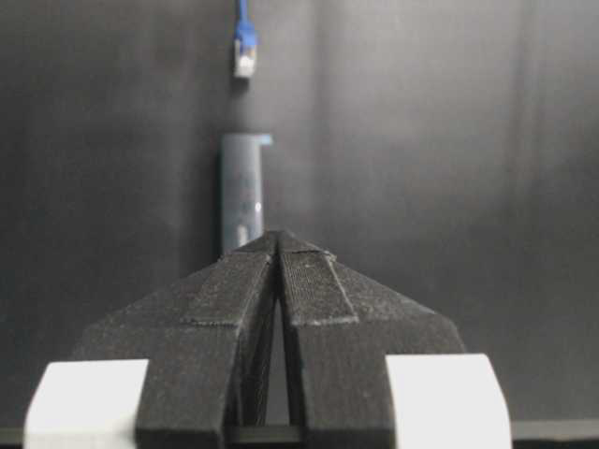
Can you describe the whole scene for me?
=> The view looks down on a dark, mostly bare surface, with a pair of black gripper fingers with white patches in the foreground. A slim grey rectangular device lies just beyond the fingertips, and the end of a blue cable with a clear plug comes in from the top.
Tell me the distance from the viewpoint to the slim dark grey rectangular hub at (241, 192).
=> ~34.2 cm
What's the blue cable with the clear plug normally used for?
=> It's normally used to connect devices to a wired network.
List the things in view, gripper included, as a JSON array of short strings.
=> ["blue cable with clear plug", "slim grey rectangular device", "black gripper fingers with white patches", "dark surface"]
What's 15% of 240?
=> It's 36.
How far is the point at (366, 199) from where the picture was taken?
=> ~37.1 cm
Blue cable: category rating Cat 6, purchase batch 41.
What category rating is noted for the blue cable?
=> The blue cable is noted as Cat 6.
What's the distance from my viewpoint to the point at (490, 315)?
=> ~37.2 cm
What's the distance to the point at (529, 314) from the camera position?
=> ~37.6 cm
